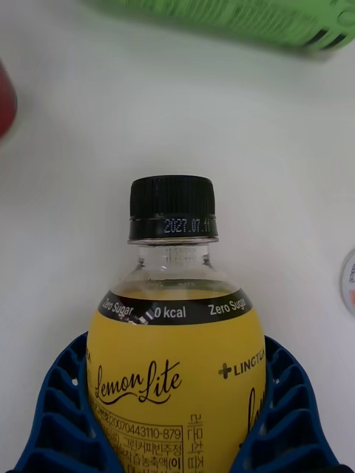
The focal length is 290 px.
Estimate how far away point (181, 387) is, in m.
0.086
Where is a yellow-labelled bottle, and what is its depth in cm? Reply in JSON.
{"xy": [175, 362], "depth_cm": 8.7}
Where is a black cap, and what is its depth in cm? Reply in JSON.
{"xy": [159, 208], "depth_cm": 10.4}
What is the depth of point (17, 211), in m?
0.144
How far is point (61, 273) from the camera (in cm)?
14.7
